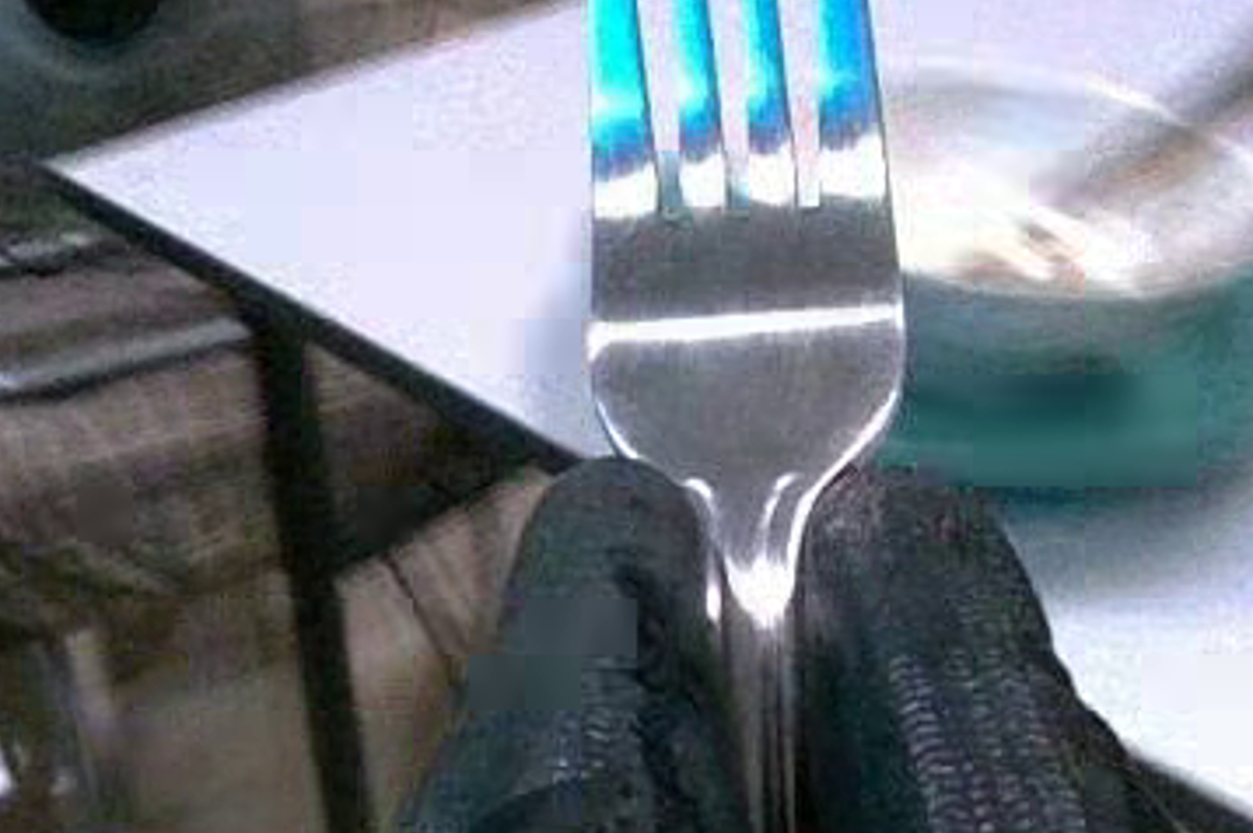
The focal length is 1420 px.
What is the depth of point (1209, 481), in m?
0.385
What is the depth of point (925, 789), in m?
0.063
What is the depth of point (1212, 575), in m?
0.356
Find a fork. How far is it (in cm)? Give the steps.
Pixel: (743, 271)
Edges: (593, 313), (901, 313)
Size in the image = 901 − 593 = 308 px
True size ≈ 2.6 cm
Depth = focal length × true size ÷ size in the image = 1420 × 2.6 ÷ 308 = 12.0 cm
